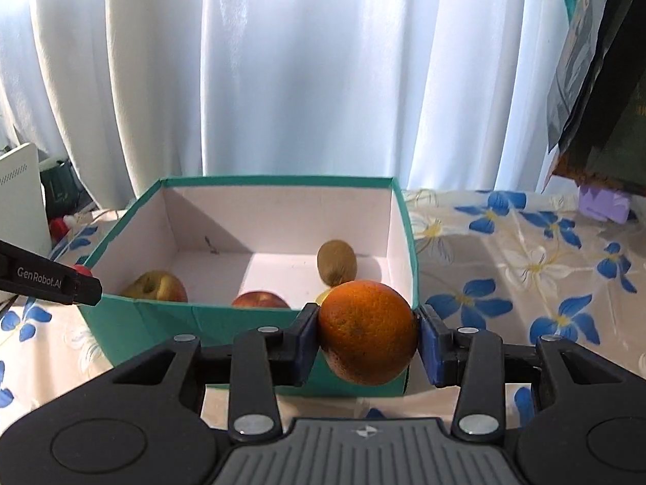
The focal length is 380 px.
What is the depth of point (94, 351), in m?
0.31
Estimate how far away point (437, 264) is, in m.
0.46
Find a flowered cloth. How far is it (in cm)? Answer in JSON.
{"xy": [516, 266], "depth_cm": 46.0}
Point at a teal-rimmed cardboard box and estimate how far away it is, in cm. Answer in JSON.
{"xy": [229, 235], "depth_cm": 45.2}
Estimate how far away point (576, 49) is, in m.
0.36
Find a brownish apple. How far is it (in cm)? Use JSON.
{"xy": [158, 284], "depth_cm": 32.5}
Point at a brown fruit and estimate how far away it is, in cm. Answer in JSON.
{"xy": [369, 328], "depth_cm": 11.7}
